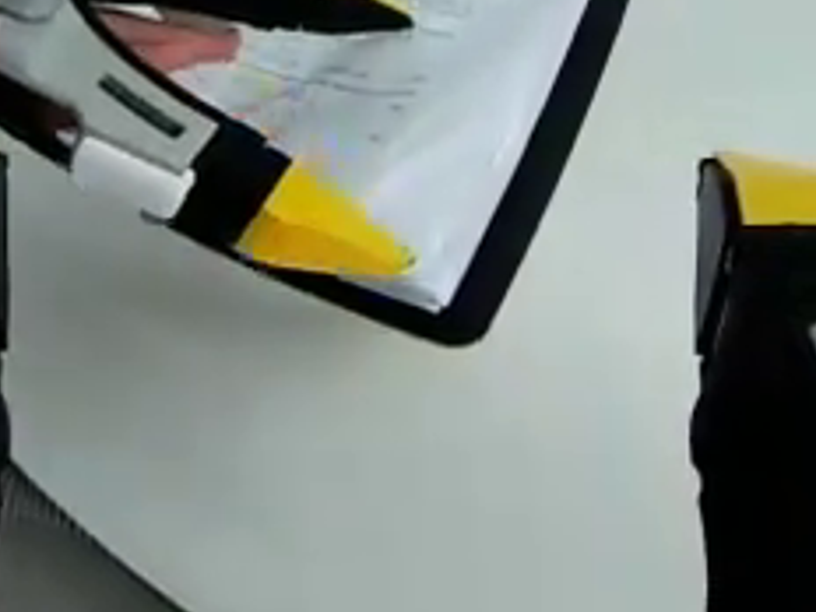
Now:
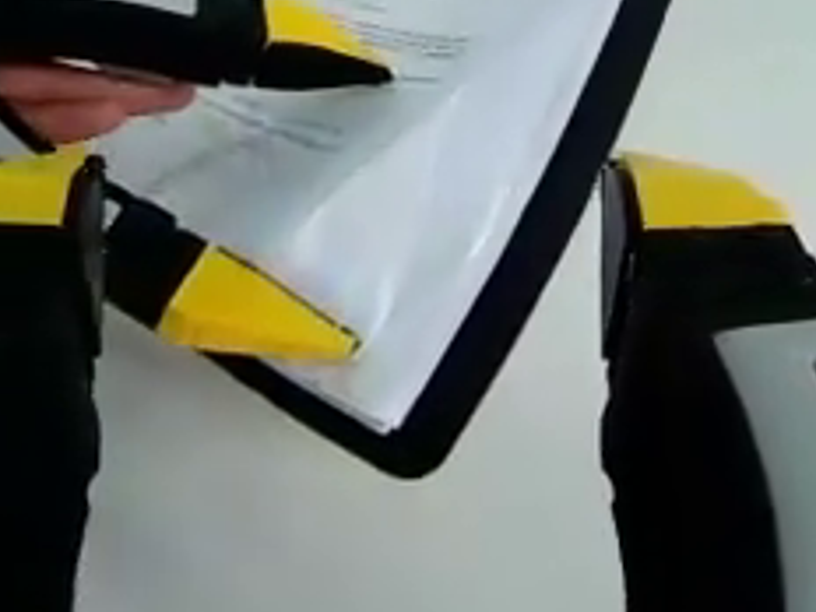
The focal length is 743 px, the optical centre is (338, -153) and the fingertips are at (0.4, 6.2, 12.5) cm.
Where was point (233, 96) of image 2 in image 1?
[279, 45]
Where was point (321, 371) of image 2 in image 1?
[380, 277]
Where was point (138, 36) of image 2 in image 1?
out of view
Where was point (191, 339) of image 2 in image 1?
[264, 252]
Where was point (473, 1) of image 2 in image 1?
out of view
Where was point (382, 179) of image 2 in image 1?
[412, 112]
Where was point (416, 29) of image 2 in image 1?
out of view
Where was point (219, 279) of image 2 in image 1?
[300, 190]
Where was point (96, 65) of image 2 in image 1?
[160, 13]
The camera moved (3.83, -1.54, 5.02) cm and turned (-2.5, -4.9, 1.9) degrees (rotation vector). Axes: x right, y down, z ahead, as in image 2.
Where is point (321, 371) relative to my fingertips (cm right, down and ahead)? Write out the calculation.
Same point in image 1: (380, 277)
Lens distortion: too large to triangulate
Estimated depth: about 15.8 cm
Right of the camera: about -0.4 cm
Down from the camera: about 13.6 cm
Offset = (right, down, depth) - fingertips = (-0.4, 13.6, 15.8) - (0.4, 6.2, 12.5) = (-0.8, 7.4, 3.3) cm
Between the fingers? no
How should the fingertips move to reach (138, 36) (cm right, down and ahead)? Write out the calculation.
Same point in image 1: out of view, so can't triangulate
Estimated depth: about 21.6 cm
Right of the camera: about -6.1 cm
Down from the camera: about 5.8 cm
Offset = (right, down, depth) - fingertips = (-6.1, 5.8, 21.6) - (0.4, 6.2, 12.5) = (-6.5, -0.4, 9.1) cm
Between the fingers? no
